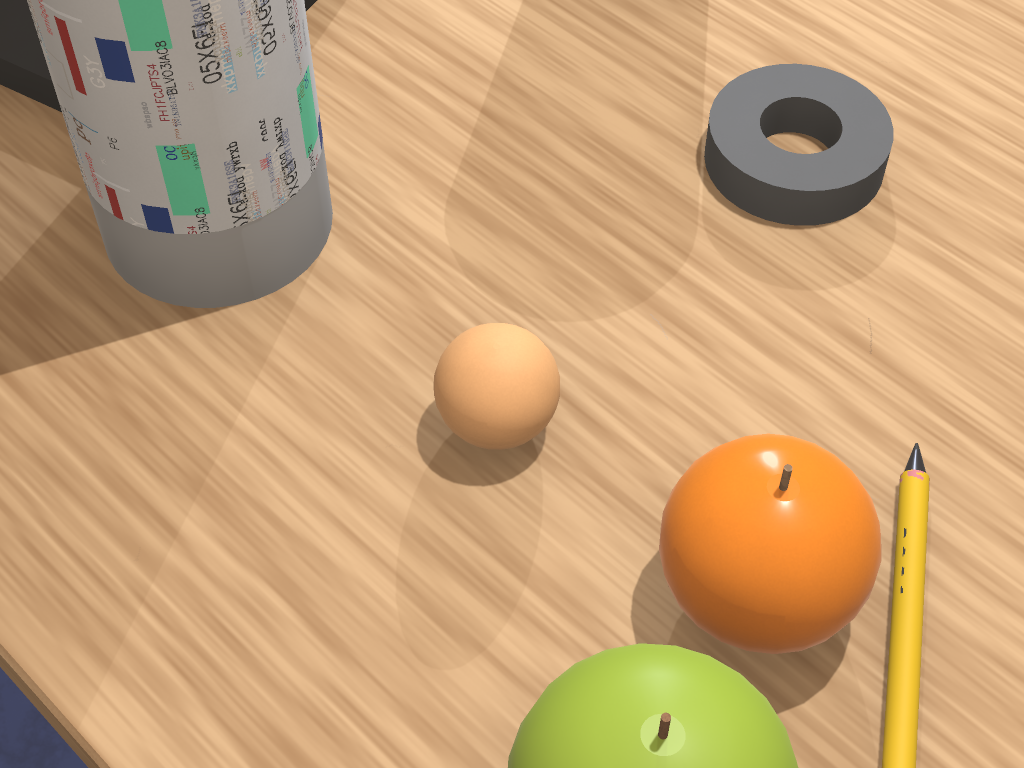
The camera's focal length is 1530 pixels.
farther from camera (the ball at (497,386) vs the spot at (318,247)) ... spot at (318,247)
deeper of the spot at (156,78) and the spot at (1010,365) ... spot at (1010,365)
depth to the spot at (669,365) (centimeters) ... 55
